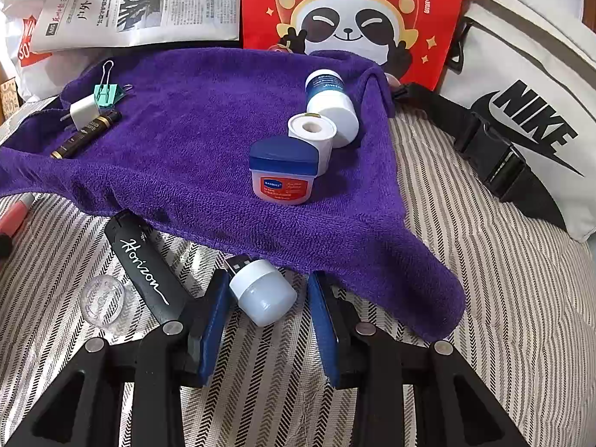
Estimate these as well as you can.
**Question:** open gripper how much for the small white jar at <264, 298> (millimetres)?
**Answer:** 27 millimetres

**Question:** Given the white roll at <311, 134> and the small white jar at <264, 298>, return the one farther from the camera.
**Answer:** the white roll

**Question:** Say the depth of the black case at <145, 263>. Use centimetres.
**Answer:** 11.5 centimetres

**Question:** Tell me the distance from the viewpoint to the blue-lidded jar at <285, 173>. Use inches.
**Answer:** 5.2 inches

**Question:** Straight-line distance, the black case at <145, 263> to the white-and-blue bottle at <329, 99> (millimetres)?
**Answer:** 151 millimetres

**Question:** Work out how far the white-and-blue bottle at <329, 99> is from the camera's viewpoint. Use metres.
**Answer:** 0.168 metres

